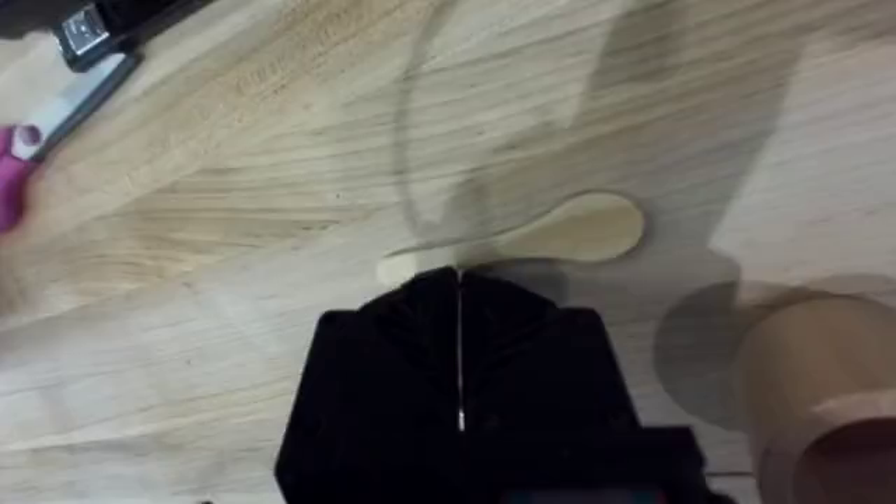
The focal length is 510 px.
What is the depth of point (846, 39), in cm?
14.7
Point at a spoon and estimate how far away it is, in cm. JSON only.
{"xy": [581, 231], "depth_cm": 19.0}
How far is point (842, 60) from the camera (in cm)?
14.9
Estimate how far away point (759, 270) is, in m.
0.17
